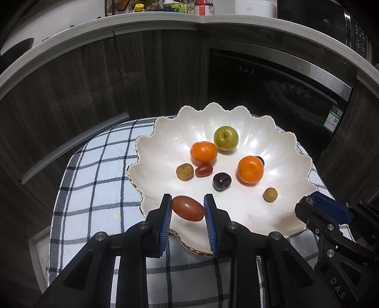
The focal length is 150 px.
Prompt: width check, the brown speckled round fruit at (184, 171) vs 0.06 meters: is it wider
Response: no

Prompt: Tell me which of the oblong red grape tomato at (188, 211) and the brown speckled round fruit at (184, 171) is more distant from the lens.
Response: brown speckled round fruit

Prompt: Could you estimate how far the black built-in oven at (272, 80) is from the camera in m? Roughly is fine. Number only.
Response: 0.39

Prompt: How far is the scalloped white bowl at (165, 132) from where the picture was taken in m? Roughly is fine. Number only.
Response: 0.26

